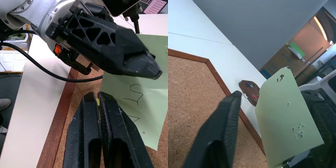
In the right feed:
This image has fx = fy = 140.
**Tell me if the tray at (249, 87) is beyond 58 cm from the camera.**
nope

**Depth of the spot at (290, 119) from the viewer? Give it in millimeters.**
Approximately 80 mm.

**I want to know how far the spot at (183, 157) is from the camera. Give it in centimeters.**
It's about 14.1 cm away.

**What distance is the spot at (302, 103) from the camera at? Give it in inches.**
Roughly 3.2 in.

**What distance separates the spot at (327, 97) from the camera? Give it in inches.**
That's 6.1 in.

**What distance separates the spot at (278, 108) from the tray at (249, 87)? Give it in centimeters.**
About 30.2 cm apart.

